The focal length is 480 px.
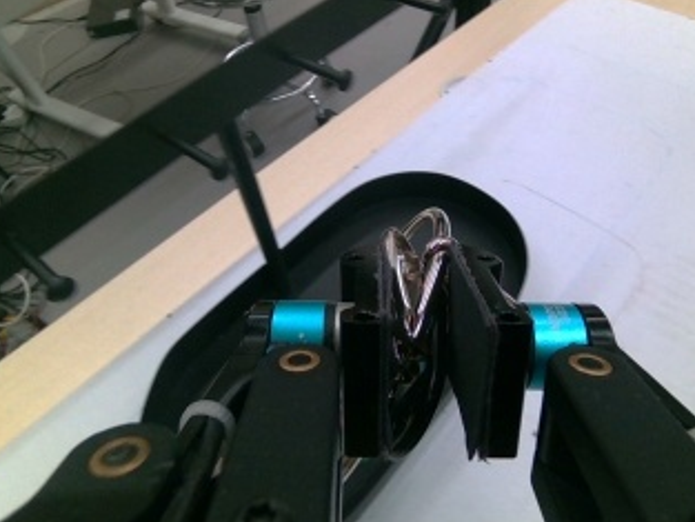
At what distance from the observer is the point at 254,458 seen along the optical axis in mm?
53

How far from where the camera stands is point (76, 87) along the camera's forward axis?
1.754 m

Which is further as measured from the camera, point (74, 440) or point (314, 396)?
point (74, 440)

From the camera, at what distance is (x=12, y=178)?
145.4 cm

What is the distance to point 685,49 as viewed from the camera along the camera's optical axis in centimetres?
47.7

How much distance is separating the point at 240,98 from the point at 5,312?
1295mm

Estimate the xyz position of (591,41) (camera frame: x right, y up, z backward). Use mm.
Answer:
(262, 236, -502)

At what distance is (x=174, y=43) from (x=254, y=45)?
190.0 centimetres

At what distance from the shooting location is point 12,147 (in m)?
1.566

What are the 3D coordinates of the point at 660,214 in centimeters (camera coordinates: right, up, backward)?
(24.7, 3.7, -36.6)

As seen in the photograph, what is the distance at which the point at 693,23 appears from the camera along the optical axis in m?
0.502

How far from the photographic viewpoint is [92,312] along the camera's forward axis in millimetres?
401

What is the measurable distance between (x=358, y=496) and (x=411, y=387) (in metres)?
0.190

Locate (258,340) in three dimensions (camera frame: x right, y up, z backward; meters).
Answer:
(-0.015, -0.014, -0.085)

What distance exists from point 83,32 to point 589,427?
2395 mm

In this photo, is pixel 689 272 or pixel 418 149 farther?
pixel 418 149

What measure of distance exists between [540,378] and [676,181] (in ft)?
1.300

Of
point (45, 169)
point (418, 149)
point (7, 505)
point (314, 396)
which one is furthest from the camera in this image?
point (45, 169)

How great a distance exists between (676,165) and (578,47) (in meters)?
0.183

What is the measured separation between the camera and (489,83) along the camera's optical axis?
479 millimetres

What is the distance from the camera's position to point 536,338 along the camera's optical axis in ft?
0.257

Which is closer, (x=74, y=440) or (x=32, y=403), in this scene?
(x=74, y=440)

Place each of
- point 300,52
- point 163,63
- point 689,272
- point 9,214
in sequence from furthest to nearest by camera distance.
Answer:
point 163,63, point 689,272, point 300,52, point 9,214
